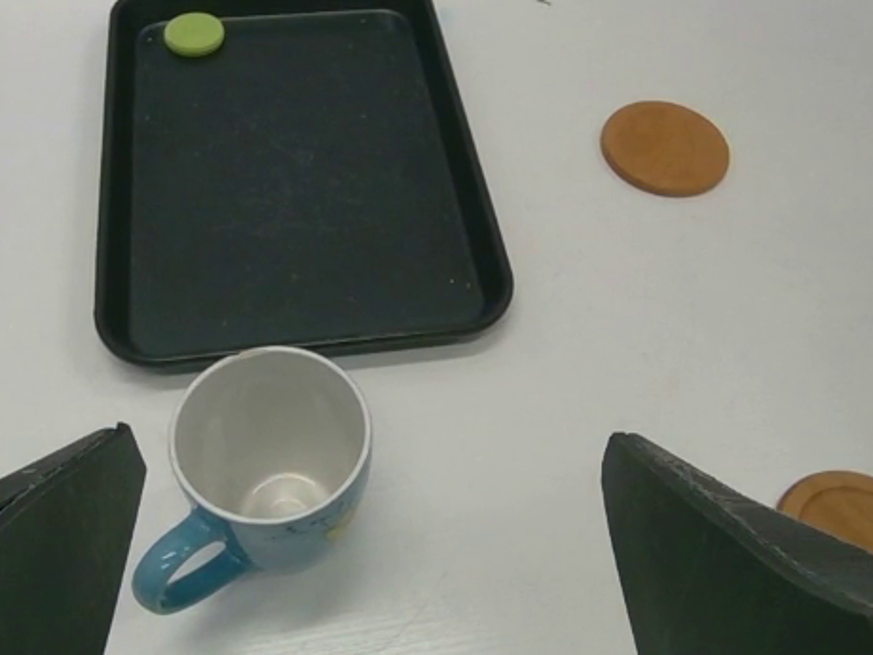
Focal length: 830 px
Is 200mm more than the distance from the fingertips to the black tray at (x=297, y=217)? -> no
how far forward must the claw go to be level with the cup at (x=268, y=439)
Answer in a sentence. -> Along where the gripper points, the separation between its tips and the cup at (x=268, y=439) is 139mm.
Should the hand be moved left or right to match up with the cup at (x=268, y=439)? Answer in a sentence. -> Horizontally, the cup at (x=268, y=439) is offset from the gripper to the left.
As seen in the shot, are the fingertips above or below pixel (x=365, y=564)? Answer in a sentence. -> The fingertips appear above pixel (x=365, y=564) in the shot.
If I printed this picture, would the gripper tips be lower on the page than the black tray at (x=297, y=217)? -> Yes.
